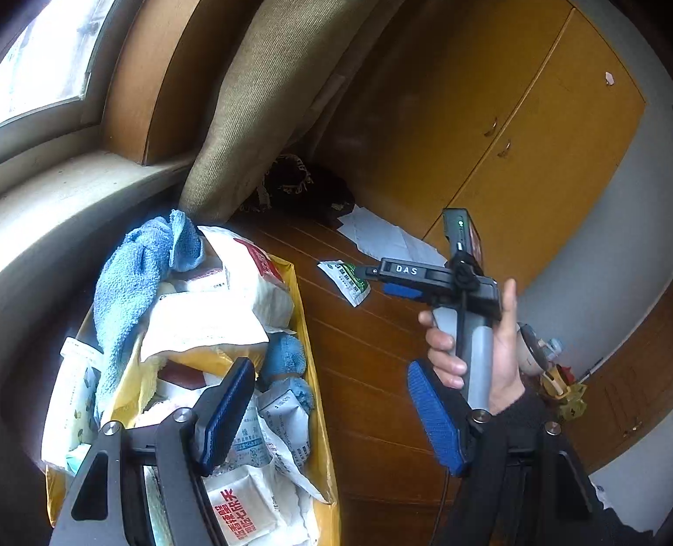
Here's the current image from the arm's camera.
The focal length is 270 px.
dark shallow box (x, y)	Not in this picture
nearer item, the yellow box near (298, 315) vs point (255, 422)	Point (255, 422)
blue towel position in the image	(130, 273)
